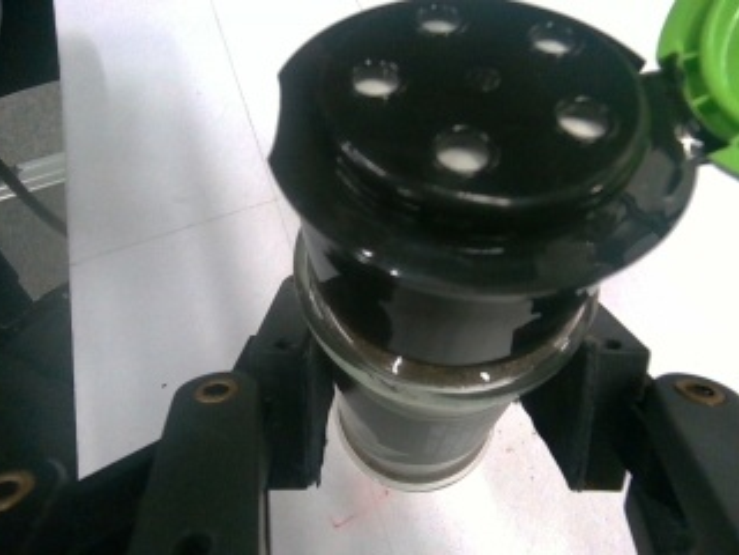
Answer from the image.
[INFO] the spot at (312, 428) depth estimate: 7.8 centimetres.
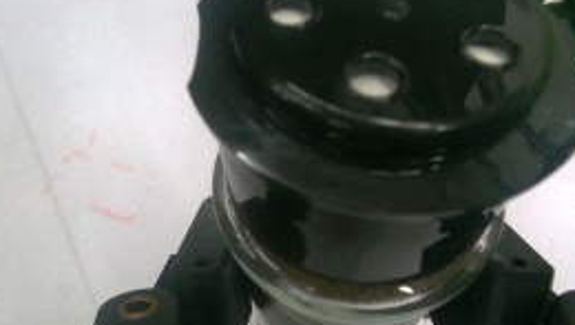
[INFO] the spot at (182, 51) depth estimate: 25.1 centimetres.
